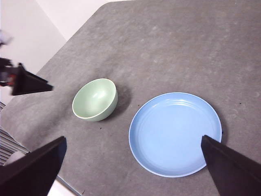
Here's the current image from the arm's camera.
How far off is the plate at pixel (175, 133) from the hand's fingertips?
311 mm
